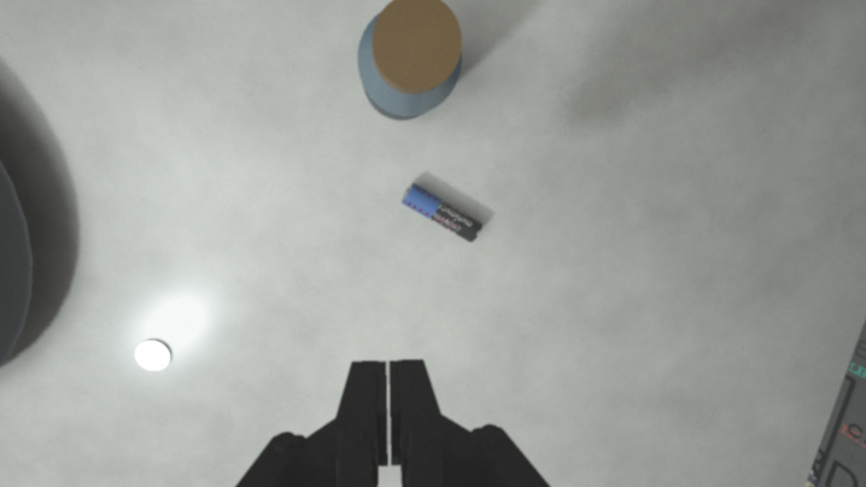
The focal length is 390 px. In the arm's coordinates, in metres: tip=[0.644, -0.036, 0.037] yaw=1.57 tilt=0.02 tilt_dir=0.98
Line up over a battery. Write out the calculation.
Battery: pixel (442, 212)
Spot straight below the gripper: (383, 258)
Offset right in the picture ≈ 0.035 m
Offset up in the picture ≈ 0.032 m
Picture right, in the arm's axes = (cos(yaw), sin(yaw)) = (cos(1.57), sin(1.57)) = (0.001, 1.000)
Picture up, in the arm's axes = (-sin(yaw), cos(yaw)) = (-1.000, 0.001)
Move = offset right × picture right + offset up × picture up = 0.035 × (0.001, 1.000) + 0.032 × (-1.000, 0.001) = (-0.032, 0.035) m
New position = tip + move = (0.644, -0.036) + (-0.032, 0.035) = (0.612, -0.001) m
Distance to move = √((-0.032)² + 0.035²) = 0.047 m
Already lined up (within 0.02 m)? 0.047 ≥ 0.02, so no
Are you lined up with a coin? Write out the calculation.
Coin: pixel (153, 355)
Spot straight below the gripper: (383, 258)
Offset right in the picture ≈ -0.151 m
Offset up in the picture ≈ -0.060 m
Picture right, in the arm's axes = (cos(yaw), sin(yaw)) = (cos(1.57), sin(1.57)) = (0.001, 1.000)
Picture up, in the arm's axes = (-sin(yaw), cos(yaw)) = (-1.000, 0.001)
Move = offset right × picture right + offset up × picture up = -0.151 × (0.001, 1.000) + (-0.060) × (-1.000, 0.001) = (0.060, -0.151) m
New position = tip + move = (0.644, -0.036) + (0.060, -0.151) = (0.704, -0.187) m
Distance to move = √(0.060² + (-0.151)²) = 0.162 m
Lined up (within 0.02 m)? 0.162 ≥ 0.02, so no
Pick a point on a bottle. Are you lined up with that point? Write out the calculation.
Bottle: pixel (410, 57)
Spot straight below the gripper: (383, 258)
Offset right in the picture ≈ 0.010 m
Offset up in the picture ≈ 0.102 m
Picture right, in the arm's axes = (cos(yaw), sin(yaw)) = (cos(1.57), sin(1.57)) = (0.001, 1.000)
Picture up, in the arm's axes = (-sin(yaw), cos(yaw)) = (-1.000, 0.001)
Move = offset right × picture right + offset up × picture up = 0.010 × (0.001, 1.000) + 0.102 × (-1.000, 0.001) = (-0.102, 0.010) m
New position = tip + move = (0.644, -0.036) + (-0.102, 0.010) = (0.542, -0.026) m
Distance to move = √((-0.102)² + 0.010²) = 0.102 m
Lined up (within 0.02 m)? 0.102 ≥ 0.02, so no
